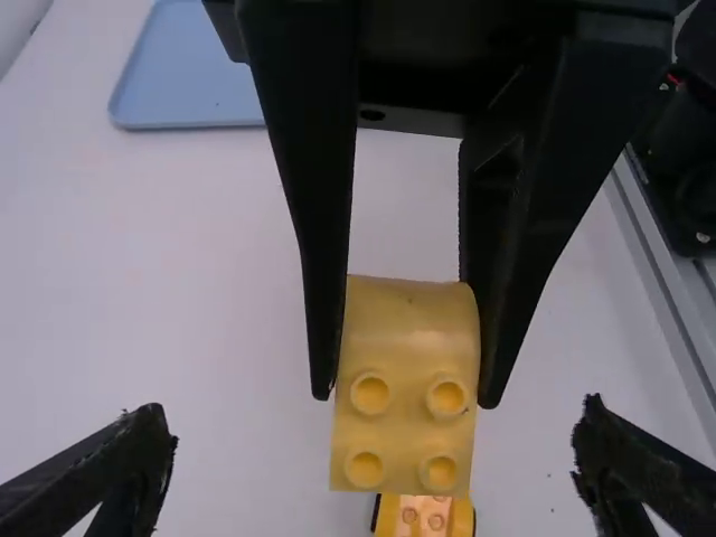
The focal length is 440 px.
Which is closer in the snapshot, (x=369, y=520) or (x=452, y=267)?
(x=369, y=520)

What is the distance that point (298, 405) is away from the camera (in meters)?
0.315

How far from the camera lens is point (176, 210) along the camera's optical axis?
409 millimetres

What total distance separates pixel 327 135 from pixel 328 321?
36 mm

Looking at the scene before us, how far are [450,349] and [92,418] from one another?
1.038 ft

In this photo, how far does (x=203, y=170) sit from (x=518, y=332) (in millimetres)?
413

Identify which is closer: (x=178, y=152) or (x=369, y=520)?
(x=369, y=520)

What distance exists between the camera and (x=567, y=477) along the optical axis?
0.291 meters

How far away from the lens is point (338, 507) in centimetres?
28.1

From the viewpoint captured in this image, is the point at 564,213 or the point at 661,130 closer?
the point at 564,213

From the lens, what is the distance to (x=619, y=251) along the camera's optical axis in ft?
1.271

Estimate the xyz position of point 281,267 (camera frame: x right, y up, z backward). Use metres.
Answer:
(-0.074, 0.004, -0.376)

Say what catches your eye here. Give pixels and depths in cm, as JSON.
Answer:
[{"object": "yellow block", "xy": [408, 382], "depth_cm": 9.4}]

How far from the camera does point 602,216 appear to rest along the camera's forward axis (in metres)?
0.409

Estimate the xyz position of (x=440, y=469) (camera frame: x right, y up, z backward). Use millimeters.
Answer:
(16, -42, -93)

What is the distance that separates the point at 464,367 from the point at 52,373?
1.159 ft

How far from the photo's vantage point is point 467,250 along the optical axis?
0.394 ft

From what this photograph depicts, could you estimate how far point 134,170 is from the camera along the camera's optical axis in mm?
437
